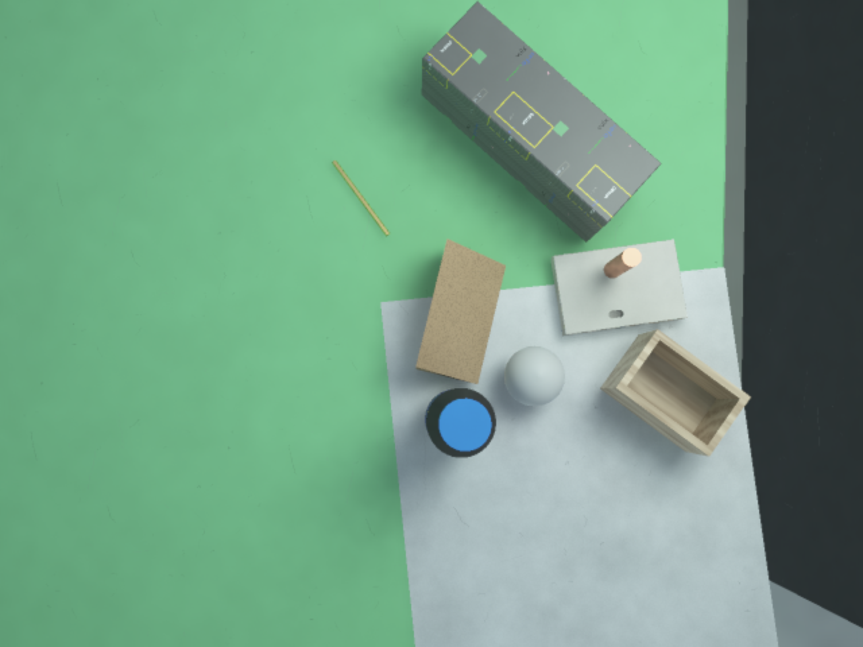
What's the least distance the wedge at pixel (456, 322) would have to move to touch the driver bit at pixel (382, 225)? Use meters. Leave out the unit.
0.04
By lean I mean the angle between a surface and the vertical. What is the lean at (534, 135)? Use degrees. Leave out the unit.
90
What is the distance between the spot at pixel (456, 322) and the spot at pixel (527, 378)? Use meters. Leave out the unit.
0.06
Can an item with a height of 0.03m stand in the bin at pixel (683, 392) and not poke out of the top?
Yes.
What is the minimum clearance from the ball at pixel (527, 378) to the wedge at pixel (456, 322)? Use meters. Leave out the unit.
0.02
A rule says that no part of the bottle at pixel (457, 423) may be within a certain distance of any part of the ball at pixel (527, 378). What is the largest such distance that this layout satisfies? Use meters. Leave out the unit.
0.02
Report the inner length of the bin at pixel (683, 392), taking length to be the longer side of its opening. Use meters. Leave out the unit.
0.07
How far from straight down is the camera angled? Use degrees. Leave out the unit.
6
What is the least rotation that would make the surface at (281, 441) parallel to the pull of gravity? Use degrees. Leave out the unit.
90
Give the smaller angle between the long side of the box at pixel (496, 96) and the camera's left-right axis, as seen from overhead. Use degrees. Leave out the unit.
43
